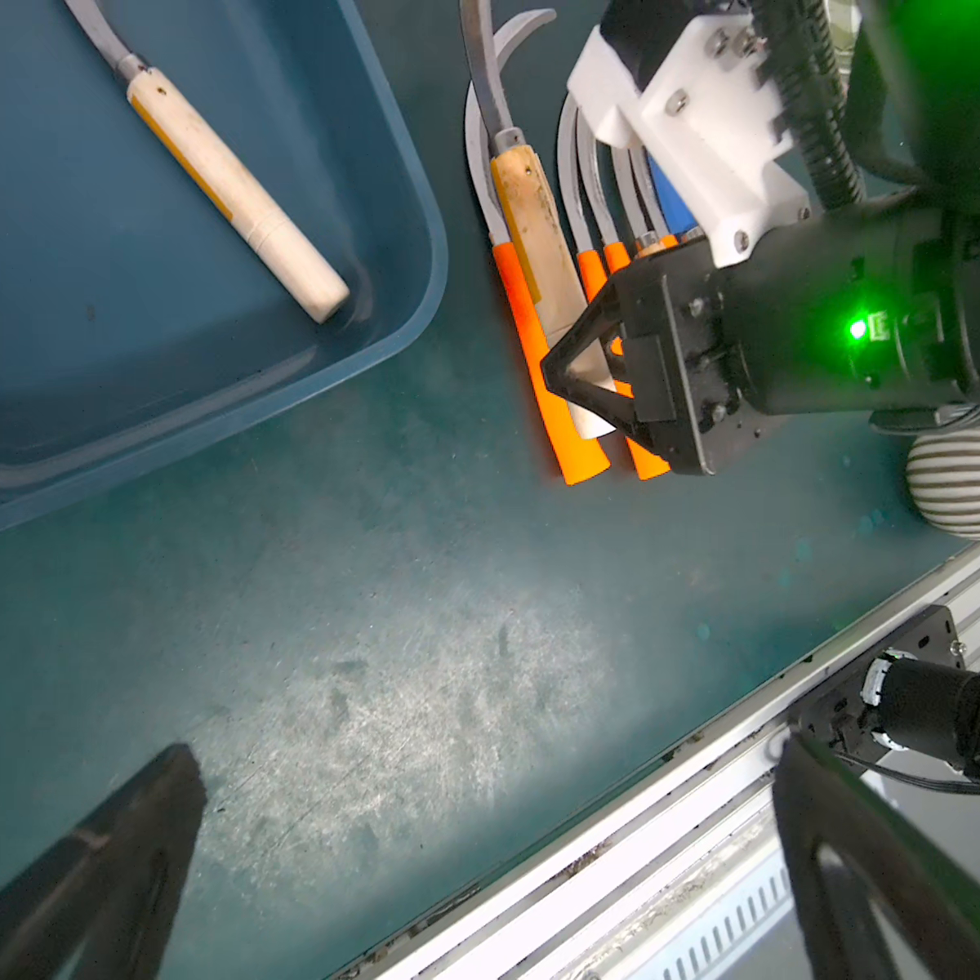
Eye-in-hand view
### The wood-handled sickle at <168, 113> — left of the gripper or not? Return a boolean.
True

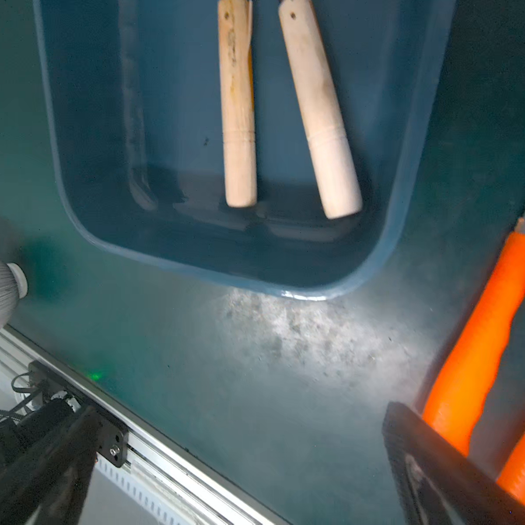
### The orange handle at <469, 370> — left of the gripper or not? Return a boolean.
False

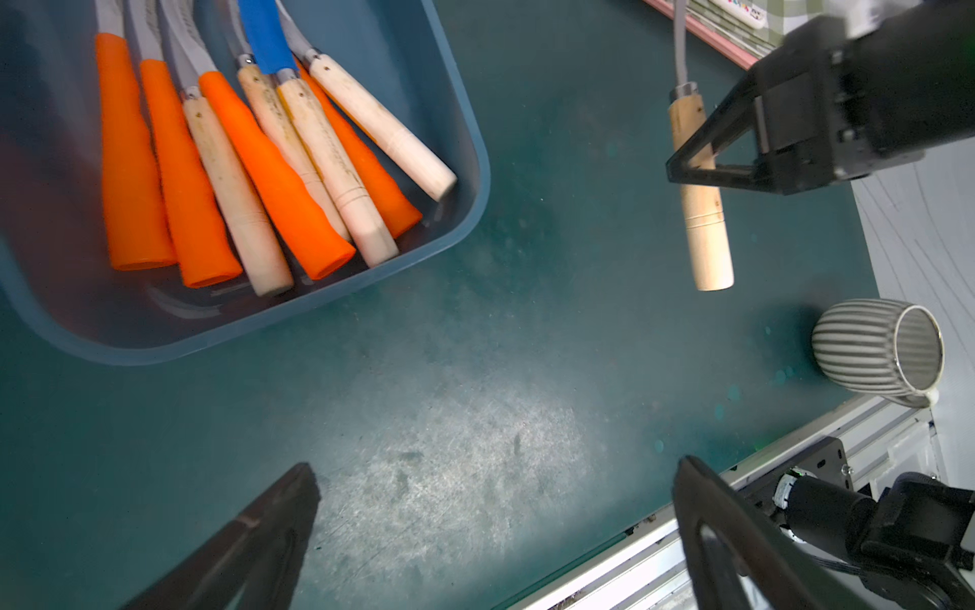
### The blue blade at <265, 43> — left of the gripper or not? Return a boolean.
True

